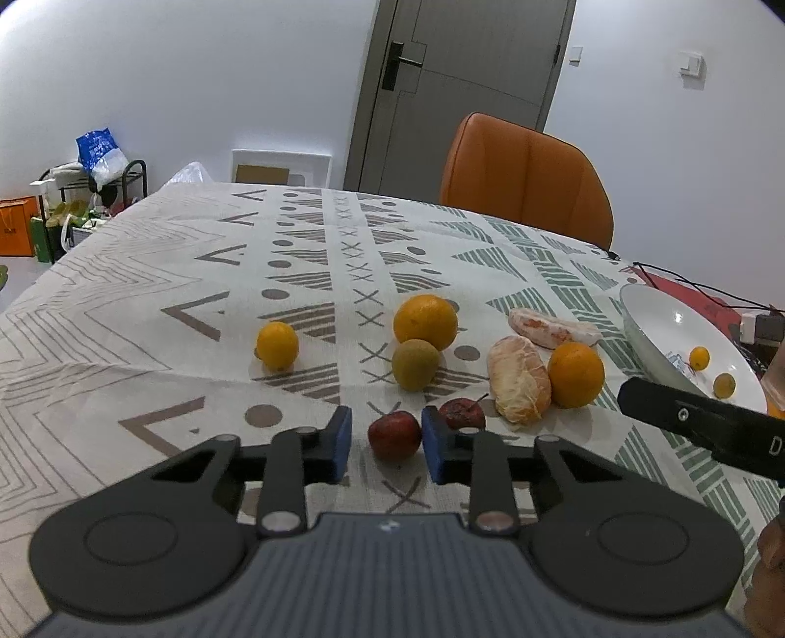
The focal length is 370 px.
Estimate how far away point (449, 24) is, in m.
1.178
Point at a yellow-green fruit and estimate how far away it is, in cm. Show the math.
Location: (415, 359)
Opposite edges: (402, 387), (425, 341)
Size in pixels = √((425 − 402)² + (387 − 341)²) = 51 px
Actual size ≈ 2.9 cm
Distance from the camera = focal length × actual size / size in pixels = 370 × 2.9 / 51 = 21.0 cm
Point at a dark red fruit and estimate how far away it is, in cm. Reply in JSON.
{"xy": [393, 435], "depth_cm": 15.0}
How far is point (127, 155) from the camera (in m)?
1.308
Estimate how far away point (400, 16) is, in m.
1.145
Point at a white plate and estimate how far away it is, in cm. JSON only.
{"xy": [663, 329], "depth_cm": 32.5}
